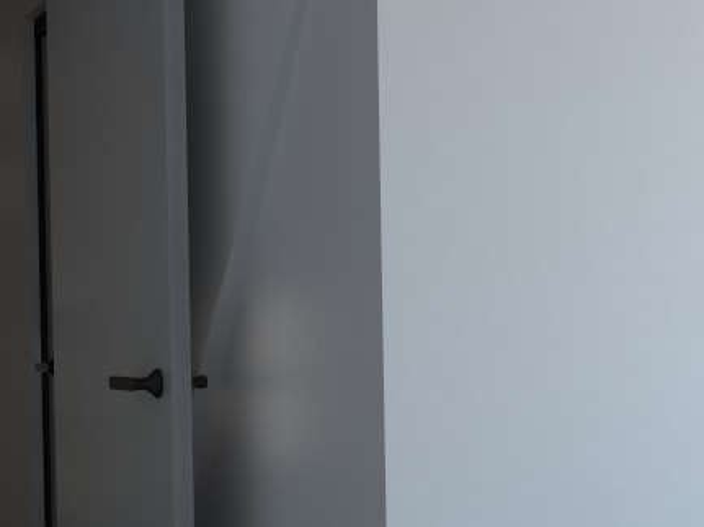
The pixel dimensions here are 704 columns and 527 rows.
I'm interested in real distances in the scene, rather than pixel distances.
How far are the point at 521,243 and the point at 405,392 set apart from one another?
1.14 feet

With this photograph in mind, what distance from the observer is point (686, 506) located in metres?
2.67

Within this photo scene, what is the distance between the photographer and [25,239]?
4.84 meters

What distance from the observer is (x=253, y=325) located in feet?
9.69

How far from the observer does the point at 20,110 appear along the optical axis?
4.89 metres

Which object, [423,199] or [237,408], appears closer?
[423,199]

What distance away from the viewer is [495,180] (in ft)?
8.25

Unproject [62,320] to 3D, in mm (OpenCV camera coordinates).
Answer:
(-705, 144, 3630)

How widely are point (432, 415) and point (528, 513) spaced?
27 centimetres

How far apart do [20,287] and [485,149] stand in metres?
2.77

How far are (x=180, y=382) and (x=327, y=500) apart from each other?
0.43 metres

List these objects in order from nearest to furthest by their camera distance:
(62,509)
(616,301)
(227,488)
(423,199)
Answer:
1. (423,199)
2. (616,301)
3. (227,488)
4. (62,509)

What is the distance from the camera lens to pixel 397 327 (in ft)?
7.93

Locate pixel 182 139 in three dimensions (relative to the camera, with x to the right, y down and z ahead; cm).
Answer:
(-33, -24, 290)

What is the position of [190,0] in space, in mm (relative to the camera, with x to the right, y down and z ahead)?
(-337, -556, 3147)

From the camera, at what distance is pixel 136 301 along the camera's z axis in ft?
10.1

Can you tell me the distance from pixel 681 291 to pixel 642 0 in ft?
1.80

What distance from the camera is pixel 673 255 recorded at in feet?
8.79

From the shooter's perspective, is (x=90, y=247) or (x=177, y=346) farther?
(x=90, y=247)

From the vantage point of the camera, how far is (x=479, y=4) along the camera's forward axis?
2.52 meters

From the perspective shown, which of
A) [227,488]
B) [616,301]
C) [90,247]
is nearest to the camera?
[616,301]

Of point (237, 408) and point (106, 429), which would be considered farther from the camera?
point (106, 429)

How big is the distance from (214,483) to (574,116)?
3.87ft
